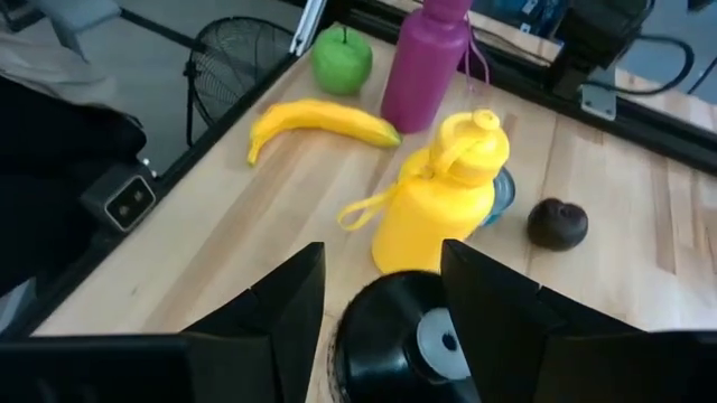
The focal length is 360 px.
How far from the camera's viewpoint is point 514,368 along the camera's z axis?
68 millimetres

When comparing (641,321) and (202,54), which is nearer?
(641,321)

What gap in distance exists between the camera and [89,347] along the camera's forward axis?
3.4cm

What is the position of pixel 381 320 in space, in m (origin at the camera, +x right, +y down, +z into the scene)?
(0.009, 0.043, 0.128)

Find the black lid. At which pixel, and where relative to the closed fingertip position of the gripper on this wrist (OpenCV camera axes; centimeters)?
[409,336], offset (0.7, 2.8, 1.3)

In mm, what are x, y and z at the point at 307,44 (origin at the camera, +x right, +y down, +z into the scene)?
(-72, -227, 532)

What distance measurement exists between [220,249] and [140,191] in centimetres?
8.9

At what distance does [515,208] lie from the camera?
43.1cm

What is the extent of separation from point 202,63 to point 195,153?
904mm

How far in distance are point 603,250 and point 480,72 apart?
30.4 centimetres

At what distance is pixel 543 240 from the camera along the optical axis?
38.6 cm

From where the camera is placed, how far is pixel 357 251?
37.2 centimetres

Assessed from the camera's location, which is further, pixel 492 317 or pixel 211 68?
pixel 211 68

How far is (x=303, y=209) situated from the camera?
389 millimetres

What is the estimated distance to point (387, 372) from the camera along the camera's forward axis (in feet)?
0.386

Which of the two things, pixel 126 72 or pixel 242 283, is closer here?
pixel 242 283

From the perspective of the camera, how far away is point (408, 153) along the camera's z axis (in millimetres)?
453

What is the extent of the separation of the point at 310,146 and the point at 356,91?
0.110m
